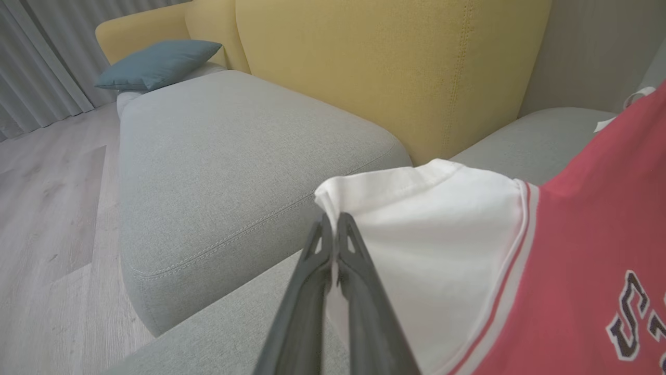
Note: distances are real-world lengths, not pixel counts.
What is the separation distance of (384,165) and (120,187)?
0.550 metres

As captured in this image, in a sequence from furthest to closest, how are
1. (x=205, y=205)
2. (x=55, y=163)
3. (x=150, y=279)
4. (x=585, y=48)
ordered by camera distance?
(x=55, y=163)
(x=585, y=48)
(x=205, y=205)
(x=150, y=279)

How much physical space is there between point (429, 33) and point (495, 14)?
101 mm

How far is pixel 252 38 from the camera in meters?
1.032

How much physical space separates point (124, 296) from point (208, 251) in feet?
1.980

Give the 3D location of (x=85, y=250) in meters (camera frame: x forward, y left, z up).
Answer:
(0.885, 0.901, -0.189)

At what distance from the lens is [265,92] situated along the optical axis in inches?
31.57

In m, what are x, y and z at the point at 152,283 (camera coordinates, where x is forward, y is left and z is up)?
(0.341, 0.247, -0.116)

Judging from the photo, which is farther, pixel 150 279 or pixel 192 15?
pixel 192 15

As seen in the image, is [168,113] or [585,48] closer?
[585,48]

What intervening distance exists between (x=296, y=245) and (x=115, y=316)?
651mm

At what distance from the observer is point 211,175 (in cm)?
44.8

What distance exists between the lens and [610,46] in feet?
1.498

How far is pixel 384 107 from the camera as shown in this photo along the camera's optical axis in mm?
584

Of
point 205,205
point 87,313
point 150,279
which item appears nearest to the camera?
point 150,279

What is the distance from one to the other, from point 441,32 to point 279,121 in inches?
14.37

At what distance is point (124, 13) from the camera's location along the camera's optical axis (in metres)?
2.351

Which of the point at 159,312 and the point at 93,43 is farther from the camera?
the point at 93,43

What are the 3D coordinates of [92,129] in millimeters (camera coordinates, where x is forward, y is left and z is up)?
(1972, 1950, 559)

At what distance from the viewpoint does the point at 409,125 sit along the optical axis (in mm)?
551

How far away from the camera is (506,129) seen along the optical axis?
1.510 feet

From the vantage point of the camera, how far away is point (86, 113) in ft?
7.918

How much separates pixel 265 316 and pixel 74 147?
236.5cm
